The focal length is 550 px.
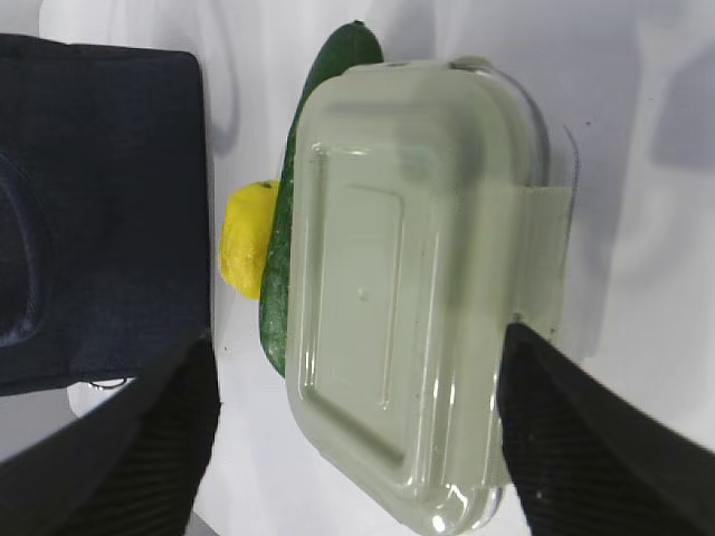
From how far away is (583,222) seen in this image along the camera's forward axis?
0.604 feet

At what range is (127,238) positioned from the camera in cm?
35.7

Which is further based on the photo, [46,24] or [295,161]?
[46,24]

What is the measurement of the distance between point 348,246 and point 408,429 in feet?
0.200

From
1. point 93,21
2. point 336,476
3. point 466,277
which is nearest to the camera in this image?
point 466,277

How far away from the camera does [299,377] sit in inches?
8.37

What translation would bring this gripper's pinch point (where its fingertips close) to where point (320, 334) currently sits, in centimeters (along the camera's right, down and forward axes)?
(-1.4, 0.6, 8.0)

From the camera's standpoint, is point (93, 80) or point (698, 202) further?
point (93, 80)

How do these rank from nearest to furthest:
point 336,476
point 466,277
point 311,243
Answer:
point 466,277
point 311,243
point 336,476

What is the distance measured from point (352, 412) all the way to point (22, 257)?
0.227 metres

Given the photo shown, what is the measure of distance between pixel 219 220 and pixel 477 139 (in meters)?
0.287

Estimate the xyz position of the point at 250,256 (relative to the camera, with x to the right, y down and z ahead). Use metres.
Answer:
(-0.056, 0.004, 0.283)

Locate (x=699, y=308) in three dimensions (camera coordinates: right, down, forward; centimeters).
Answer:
(9.8, 1.8, 15.9)

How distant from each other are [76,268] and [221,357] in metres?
0.122

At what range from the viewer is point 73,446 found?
75 millimetres

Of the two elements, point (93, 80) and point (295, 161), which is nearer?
point (295, 161)

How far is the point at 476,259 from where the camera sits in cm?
14.5

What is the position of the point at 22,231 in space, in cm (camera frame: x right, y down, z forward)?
(-17.0, -0.8, 27.8)

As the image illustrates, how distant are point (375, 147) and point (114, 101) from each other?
0.255 metres

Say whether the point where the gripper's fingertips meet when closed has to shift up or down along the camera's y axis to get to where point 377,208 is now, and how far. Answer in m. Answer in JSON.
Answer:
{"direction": "up", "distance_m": 0.038}

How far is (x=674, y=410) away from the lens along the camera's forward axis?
16.7cm

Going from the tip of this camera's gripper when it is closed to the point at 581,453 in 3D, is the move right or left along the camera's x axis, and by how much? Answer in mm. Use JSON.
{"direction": "right", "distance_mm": 34}

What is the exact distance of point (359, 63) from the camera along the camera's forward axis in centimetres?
22.9

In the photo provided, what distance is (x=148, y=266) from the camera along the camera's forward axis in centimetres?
36.9

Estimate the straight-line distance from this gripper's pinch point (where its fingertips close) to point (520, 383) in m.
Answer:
0.036

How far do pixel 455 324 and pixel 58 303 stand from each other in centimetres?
28.3

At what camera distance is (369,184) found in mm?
172
